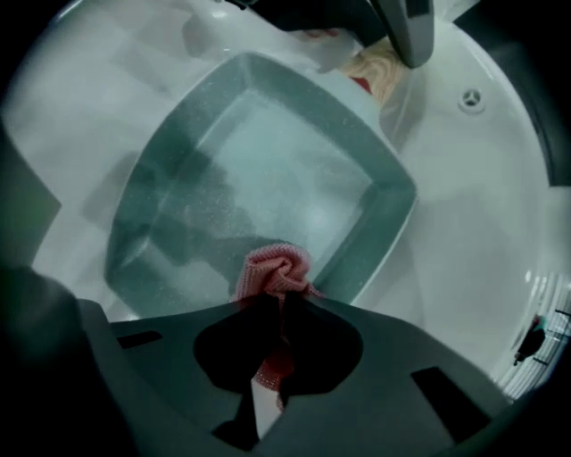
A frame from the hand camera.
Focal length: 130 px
Comparing the point at (211, 294) and the point at (260, 131), the more distant object is the point at (211, 294).
The camera sees the point at (181, 204) at a depth of 96 mm.
The z-distance from the camera to the square grey-green pan at (260, 170) is 93 mm.
In camera coordinates, the point at (282, 206) has a depth of 98 mm.
